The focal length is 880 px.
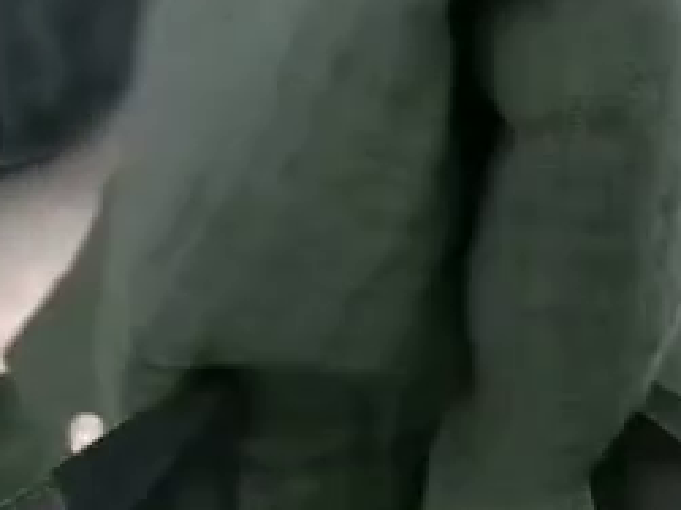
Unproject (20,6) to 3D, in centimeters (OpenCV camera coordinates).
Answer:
(-9.6, -7.5, 26.2)

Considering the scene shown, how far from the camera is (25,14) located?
263mm

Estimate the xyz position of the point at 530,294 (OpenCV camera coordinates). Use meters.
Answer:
(0.019, 0.004, 0.088)

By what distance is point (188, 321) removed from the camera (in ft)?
0.318

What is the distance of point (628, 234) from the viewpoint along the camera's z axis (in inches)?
3.31

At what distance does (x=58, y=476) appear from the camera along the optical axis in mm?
75

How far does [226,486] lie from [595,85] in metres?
0.056

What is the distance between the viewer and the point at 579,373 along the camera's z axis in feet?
0.297

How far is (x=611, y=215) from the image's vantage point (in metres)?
0.084

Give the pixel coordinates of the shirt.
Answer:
(497,413)

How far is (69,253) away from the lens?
301mm

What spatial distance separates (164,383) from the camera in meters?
0.101
